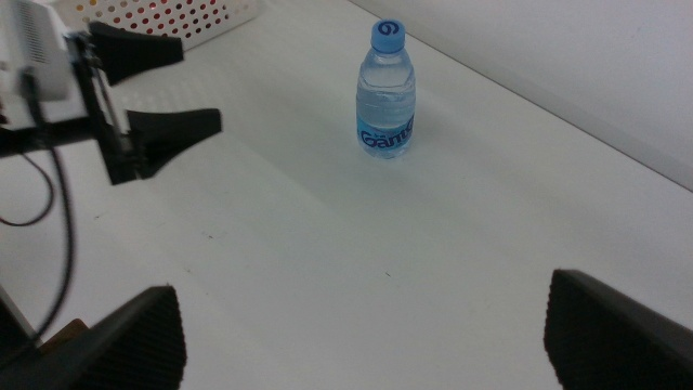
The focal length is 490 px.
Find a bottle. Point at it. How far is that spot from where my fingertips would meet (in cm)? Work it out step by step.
Where the fingertips would meet: pixel (368, 329), depth ≈ 11.9 cm
Bottle: pixel (386, 90), depth ≈ 50.1 cm
Ahead = object depth − fingertip depth = 50.1 − 11.9 = 38.2 cm
Right of the fingertips ≈ 4.1 cm
Down from the fingertips ≈ -14.1 cm
Straight-line distance = √(ahead² + right² + down²) = √(38.2² + 4.1² + (-14.1)²) = 40.9 cm
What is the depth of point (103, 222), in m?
0.543
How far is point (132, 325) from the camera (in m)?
0.100
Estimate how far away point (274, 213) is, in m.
0.540
